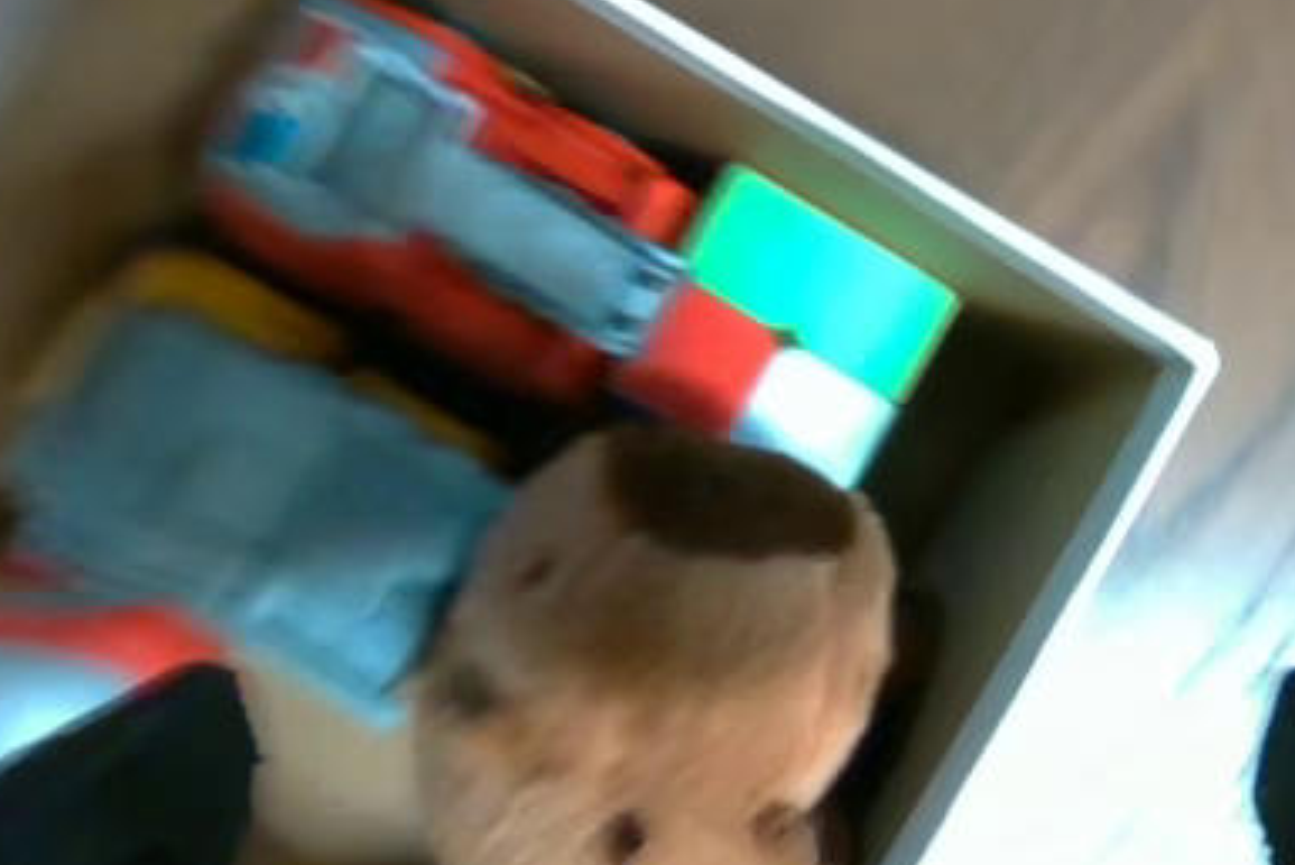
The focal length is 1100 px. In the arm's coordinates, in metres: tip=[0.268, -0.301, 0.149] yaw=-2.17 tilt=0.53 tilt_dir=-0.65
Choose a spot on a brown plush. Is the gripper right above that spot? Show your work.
Brown plush: at (657, 661)
Spot straight below the gripper: (719, 612)
Gap right in the image: about -0.008 m
Gap up in the image: about -0.006 m
Image right, in the arm's axes = (cos(yaw), sin(yaw)) = (cos(-2.17), sin(-2.17)) = (-0.564, -0.826)
Image up, in the arm's axes = (-sin(yaw), cos(yaw)) = (0.826, -0.564)
Move = gap right * image right + gap up * image up = -0.008 * (-0.564, -0.826) + (-0.006) * (0.826, -0.564) = (0.000, 0.010) m
Target = tip + move = (0.268, -0.301) + (0.000, 0.010) = (0.268, -0.291) m
Distance to move = sqrt(0.000^2 + 0.010^2) = 0.010 m
Lined up (within 0.02 m)? 0.010 < 0.02, so yes
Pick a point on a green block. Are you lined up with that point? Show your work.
Green block: at (785, 264)
Spot straight below the gripper: (719, 612)
Gap right in the image: about 0.012 m
Gap up in the image: about 0.055 m
Image right, in the arm's axes = (cos(yaw), sin(yaw)) = (cos(-2.17), sin(-2.17)) = (-0.564, -0.826)
Image up, in the arm's axes = (-sin(yaw), cos(yaw)) = (0.826, -0.564)
Move = gap right * image right + gap up * image up = 0.012 * (-0.564, -0.826) + 0.055 * (0.826, -0.564) = (0.039, -0.041) m
Target = tip + move = (0.268, -0.301) + (0.039, -0.041) = (0.307, -0.342) m
Distance to move = sqrt(0.039^2 + (-0.041)^2) = 0.057 m
Lined up (within 0.02 m)? 0.057 >= 0.02, so no
